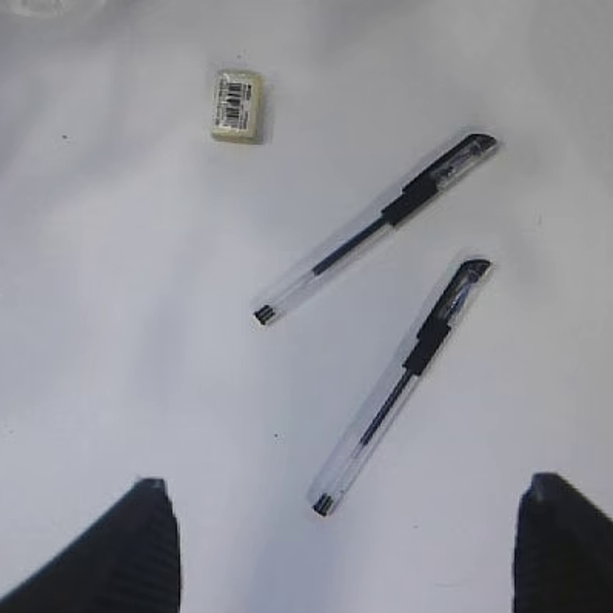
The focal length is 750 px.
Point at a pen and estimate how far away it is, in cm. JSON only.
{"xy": [367, 430], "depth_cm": 37.7}
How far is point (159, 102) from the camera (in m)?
0.391
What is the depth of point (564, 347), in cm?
38.3
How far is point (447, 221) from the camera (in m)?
0.388
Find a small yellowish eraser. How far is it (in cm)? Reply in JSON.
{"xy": [236, 85], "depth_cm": 38.1}
